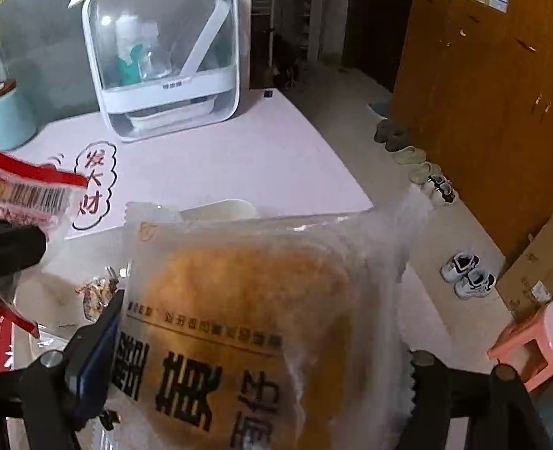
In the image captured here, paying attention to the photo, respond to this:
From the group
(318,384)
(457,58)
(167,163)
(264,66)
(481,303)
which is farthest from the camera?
(264,66)

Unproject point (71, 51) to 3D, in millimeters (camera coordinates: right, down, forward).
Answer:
(-424, -368, 495)

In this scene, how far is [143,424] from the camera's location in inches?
2.72

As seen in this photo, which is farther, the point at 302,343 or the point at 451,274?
the point at 451,274

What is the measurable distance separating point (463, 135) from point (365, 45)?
63.96 inches

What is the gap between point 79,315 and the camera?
0.282 metres

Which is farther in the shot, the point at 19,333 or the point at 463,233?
the point at 463,233

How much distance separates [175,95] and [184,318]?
0.470 m

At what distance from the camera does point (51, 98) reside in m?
0.550

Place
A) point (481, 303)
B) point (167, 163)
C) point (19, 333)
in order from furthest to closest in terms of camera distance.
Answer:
1. point (481, 303)
2. point (167, 163)
3. point (19, 333)

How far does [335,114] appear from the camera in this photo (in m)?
2.111

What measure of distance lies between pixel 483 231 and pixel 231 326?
5.889 ft

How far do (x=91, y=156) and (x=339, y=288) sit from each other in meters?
0.538

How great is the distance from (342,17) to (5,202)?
3.232m

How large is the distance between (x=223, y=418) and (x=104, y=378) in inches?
1.52

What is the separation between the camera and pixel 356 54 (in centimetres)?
272.9

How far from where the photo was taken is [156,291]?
0.080 m

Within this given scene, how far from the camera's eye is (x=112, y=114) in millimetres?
448

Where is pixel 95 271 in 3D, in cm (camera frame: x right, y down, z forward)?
(-18.6, 5.1, 28.9)

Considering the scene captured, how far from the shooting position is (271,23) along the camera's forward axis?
221.8cm

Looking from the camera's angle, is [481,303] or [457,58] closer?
[481,303]

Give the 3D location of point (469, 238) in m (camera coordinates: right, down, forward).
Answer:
(0.990, 0.078, 1.410)

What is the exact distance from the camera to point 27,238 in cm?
9.7
